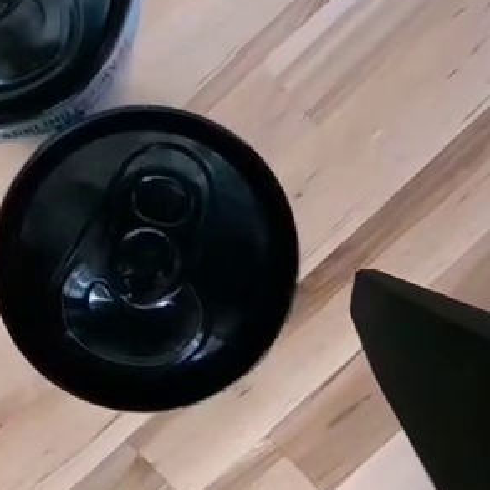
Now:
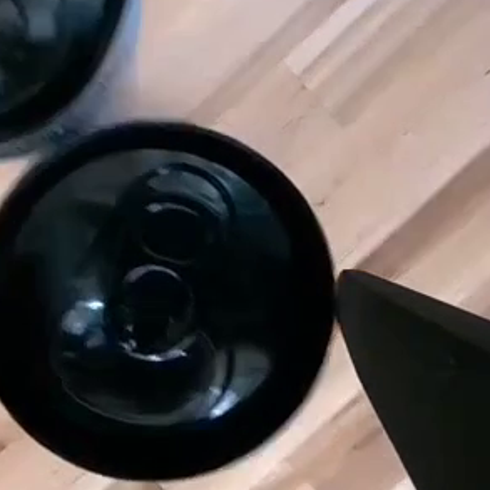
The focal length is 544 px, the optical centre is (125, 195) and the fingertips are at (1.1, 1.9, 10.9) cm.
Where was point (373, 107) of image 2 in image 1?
[346, 107]
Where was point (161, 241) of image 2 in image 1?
[151, 207]
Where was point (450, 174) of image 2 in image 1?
[417, 168]
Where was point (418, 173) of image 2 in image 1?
[387, 167]
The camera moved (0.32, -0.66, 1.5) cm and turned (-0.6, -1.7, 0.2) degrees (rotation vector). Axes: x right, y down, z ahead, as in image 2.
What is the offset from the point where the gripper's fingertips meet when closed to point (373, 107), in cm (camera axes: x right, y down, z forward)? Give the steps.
In image 1: (346, 107)
Lens distortion: small
Without the rotation = (346, 107) rotated by (0.6, 1.7, -0.2) degrees = (365, 99)
Disparity in x = 365 - 373 = -8 px, too small to triangulate
Depth by eye ≈ 23.3 cm
Right of the camera = (x - centre x) * depth / focal length = (373 - 125) * 23.3 / 544 = 10.6 cm
Down from the camera = (y - centre y) * depth / focal length = (107 - 195) * 23.3 / 544 = -3.8 cm
Offset = (right, down, depth) - fingertips = (10.6, -3.8, 23.3) - (1.1, 1.9, 10.9) = (9.5, -5.7, 12.4) cm
If I closed now, would that point be between the fingertips? no
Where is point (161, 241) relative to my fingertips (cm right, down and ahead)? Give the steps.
In image 1: (151, 207)
Lens distortion: small
Without the rotation = (151, 207) rotated by (0.6, 1.7, -0.2) degrees = (167, 201)
Disparity in y = 201 - 241 = -40 px
Pixels from centre = 201 - 195 = 6 px
Depth = (focal length * move down - pixels from centre * move ahead) / disparity = (544 * (-0.66) - 6 * 1.5) / (-40) = (-359.04 - 9) / (-40) = -368.04 / (-40) = 9.2 cm
Right of the camera = (x - centre x) * depth / focal length = (161 - 125) * 9.2 / 544 = 0.6 cm
Down from the camera = (y - centre y) * depth / focal length = (241 - 195) * 9.2 / 544 = 0.8 cm
Offset = (right, down, depth) - fingertips = (0.6, 0.8, 9.2) - (1.1, 1.9, 10.9) = (-0.5, -1.1, -1.7) cm
If I closed now, would that point be between the fingertips? maybe
